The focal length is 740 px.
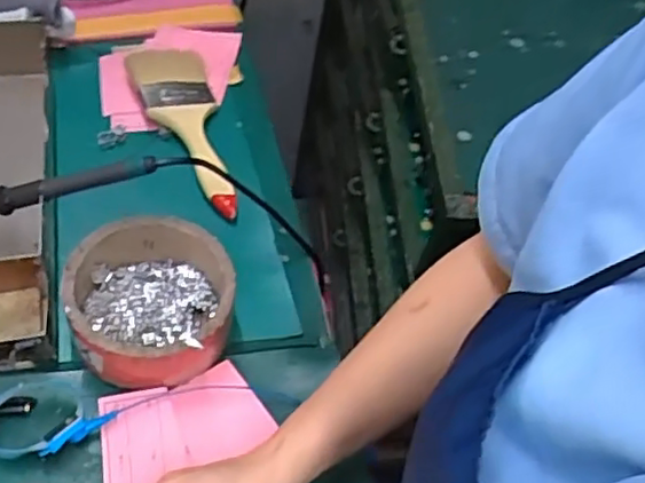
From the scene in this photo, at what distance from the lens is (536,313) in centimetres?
28.4

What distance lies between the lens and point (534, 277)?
30.4cm

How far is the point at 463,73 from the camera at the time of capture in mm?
889

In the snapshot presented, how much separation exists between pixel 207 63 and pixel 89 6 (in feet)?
0.48

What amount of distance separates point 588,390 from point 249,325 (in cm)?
34.6

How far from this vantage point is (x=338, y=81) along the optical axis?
1.28m

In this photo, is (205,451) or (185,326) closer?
(205,451)

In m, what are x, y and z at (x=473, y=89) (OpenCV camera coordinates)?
(0.151, -0.158, 0.871)

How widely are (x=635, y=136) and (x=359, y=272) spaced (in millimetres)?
845

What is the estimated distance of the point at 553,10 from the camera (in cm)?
96.6

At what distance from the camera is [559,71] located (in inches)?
35.51

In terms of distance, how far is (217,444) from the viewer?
19.51 inches

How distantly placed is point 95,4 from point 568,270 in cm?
63.4

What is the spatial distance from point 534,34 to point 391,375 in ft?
2.00

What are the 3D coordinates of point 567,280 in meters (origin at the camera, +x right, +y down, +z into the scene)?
(0.082, 0.016, 0.281)

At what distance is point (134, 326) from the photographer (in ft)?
1.74

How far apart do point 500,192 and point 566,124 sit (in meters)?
0.05

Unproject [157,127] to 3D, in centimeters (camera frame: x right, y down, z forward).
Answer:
(-15.3, -10.3, 66.8)

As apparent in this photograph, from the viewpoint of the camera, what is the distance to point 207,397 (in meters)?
0.51
